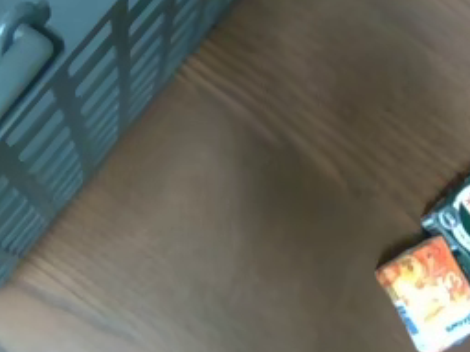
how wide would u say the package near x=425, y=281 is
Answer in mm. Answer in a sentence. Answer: The real-world width of the package near x=425, y=281 is close to 54 mm.
